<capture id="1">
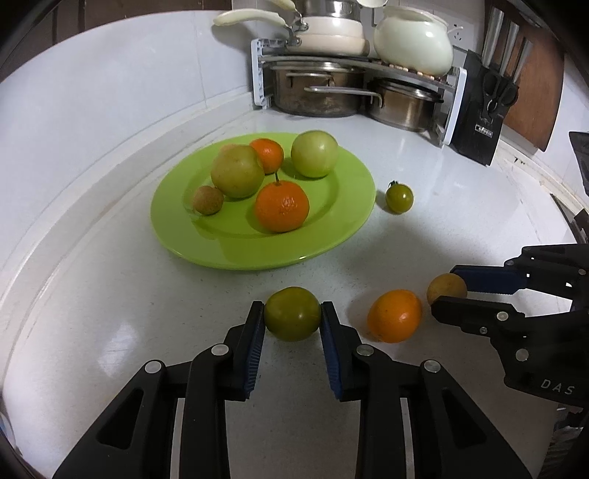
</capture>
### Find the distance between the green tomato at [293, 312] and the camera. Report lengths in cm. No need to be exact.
About 10 cm

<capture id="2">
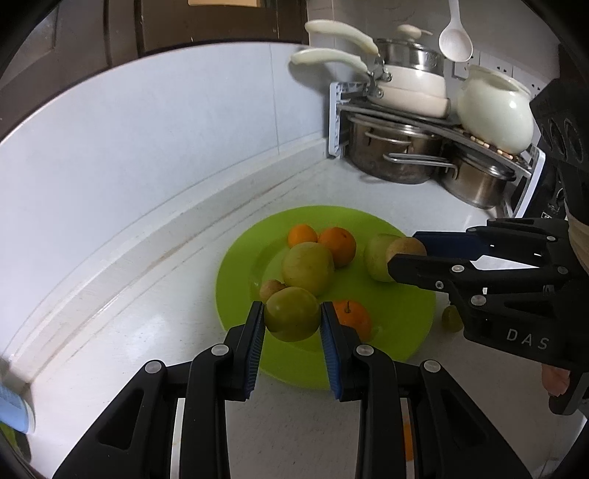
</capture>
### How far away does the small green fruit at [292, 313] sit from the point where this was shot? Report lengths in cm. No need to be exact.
About 10 cm

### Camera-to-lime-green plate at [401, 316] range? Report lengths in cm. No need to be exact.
About 19 cm

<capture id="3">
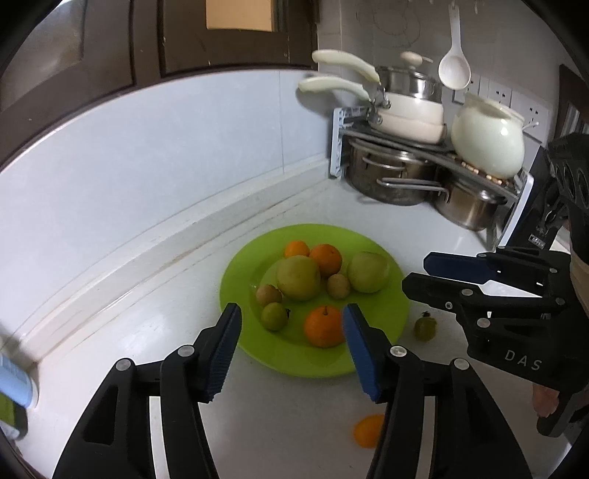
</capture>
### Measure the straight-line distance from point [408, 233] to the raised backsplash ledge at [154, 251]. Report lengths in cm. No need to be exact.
About 40 cm

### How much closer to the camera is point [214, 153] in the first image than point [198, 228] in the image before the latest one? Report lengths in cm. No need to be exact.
4 cm

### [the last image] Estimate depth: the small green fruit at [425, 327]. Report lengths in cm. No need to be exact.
About 20 cm

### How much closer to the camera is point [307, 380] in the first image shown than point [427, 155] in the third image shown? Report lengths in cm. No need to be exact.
20 cm

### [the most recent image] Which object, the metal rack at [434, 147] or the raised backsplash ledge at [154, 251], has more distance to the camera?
The metal rack

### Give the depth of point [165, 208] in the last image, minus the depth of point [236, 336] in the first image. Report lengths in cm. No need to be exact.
19 cm

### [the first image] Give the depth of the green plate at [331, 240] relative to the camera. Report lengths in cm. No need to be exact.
About 16 cm

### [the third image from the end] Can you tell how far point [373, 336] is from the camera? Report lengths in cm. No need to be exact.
About 13 cm

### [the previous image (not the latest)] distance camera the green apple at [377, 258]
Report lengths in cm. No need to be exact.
About 20 cm

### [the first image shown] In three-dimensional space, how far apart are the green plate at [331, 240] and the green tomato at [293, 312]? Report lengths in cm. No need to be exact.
About 7 cm

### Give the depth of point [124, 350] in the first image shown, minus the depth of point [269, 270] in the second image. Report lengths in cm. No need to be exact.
-12 cm

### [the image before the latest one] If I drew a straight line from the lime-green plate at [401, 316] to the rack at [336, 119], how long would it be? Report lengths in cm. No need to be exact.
About 37 cm

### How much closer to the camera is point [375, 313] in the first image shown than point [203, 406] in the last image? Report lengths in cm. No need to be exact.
5 cm

